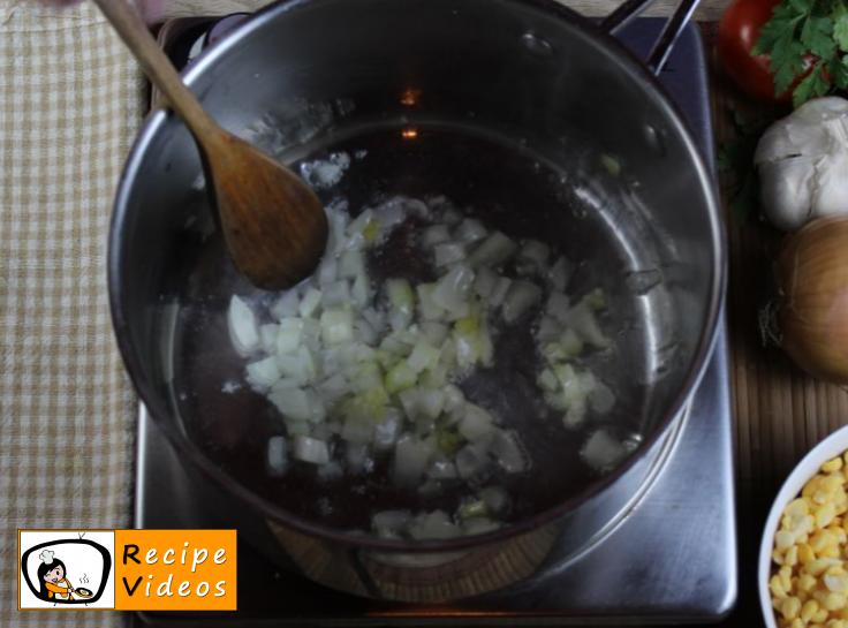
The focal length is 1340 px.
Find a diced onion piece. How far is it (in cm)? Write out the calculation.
Pixel: (243, 326)
Endpoints: (234, 295), (250, 353)
Size in pixels = √((250 − 234)² + (353 − 295)²) = 60 px
Real size ≈ 2.1 cm
Distance = focal length × real size ÷ size in pixels = 1340 × 2.1 ÷ 60 = 46.9 cm
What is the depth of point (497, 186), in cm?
49.7
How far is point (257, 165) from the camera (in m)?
0.428
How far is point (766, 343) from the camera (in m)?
0.483
